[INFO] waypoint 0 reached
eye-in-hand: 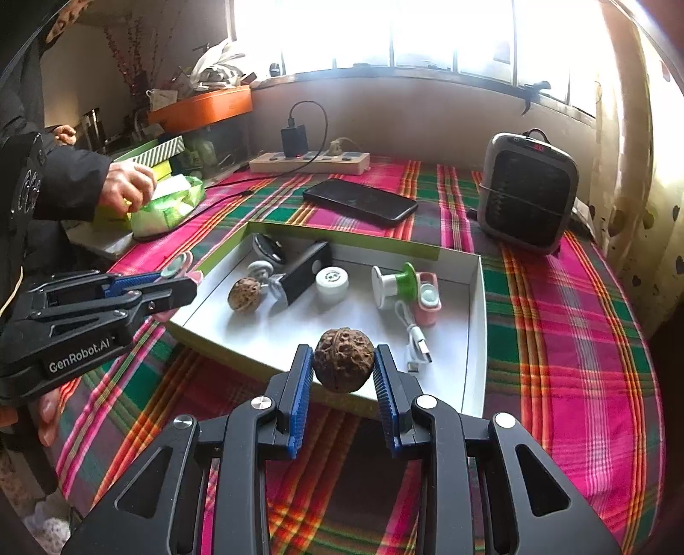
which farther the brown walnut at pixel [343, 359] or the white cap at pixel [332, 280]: the white cap
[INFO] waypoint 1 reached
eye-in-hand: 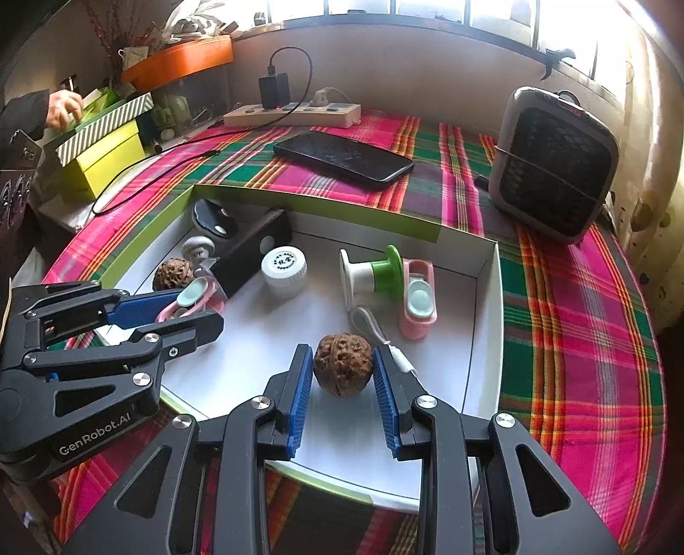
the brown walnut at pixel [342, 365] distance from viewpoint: 4.2 inches
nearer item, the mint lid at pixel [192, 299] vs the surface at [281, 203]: the mint lid at pixel [192, 299]
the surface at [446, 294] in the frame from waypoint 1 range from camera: 6.2 inches
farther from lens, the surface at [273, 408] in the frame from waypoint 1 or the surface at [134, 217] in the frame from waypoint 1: the surface at [134, 217] in the frame from waypoint 1
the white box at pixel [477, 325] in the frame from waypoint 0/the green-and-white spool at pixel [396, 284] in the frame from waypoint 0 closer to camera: the white box
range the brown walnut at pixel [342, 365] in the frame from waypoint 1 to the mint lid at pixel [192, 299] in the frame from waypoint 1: 3.6 inches
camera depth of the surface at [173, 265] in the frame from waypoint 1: 5.7 inches
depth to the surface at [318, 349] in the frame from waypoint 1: 4.6 inches
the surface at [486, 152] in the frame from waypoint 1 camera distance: 12.6 inches
